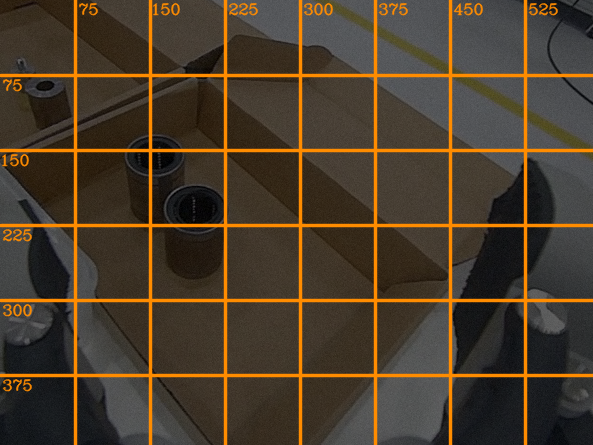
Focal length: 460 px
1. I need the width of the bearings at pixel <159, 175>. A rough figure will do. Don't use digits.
five centimetres
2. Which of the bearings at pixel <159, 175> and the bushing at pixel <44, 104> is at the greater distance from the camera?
the bushing
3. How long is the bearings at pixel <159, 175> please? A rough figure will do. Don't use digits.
nine centimetres
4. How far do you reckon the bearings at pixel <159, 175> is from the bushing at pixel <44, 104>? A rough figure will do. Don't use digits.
seventeen centimetres
